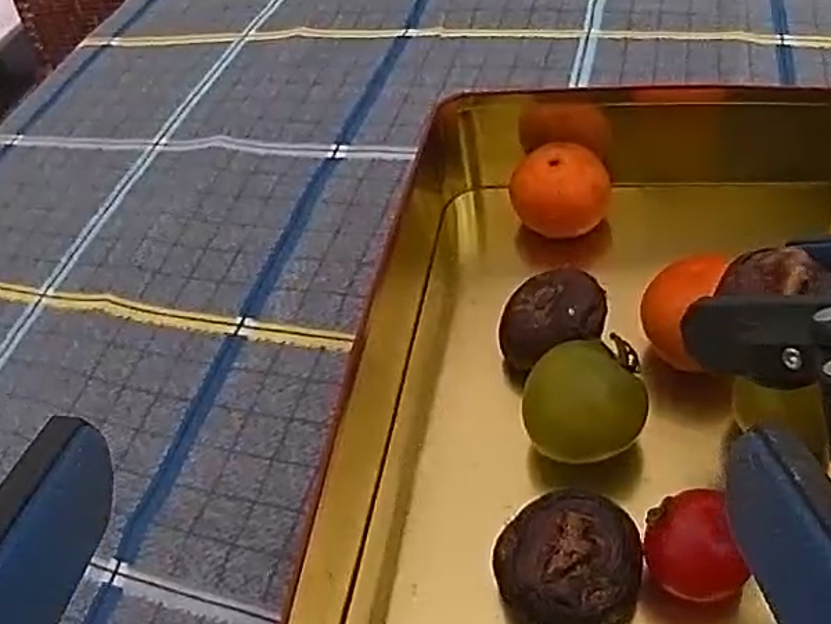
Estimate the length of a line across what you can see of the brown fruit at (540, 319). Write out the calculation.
Real size: about 3.7 cm
Endpoints: (498, 341), (601, 289)
Size in pixels = sqrt((601 - 498)^2 + (341 - 289)^2) = 115 px
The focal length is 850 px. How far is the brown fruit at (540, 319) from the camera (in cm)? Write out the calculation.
Distance from the camera = focal length * real size / size in pixels = 850 * 3.7 / 115 = 27.3 cm
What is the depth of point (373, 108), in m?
0.42
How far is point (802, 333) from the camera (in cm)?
16.9
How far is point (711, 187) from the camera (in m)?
0.33
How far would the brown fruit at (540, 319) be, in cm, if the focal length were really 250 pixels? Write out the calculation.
Distance from the camera = focal length * real size / size in pixels = 250 * 3.7 / 115 = 8.0 cm
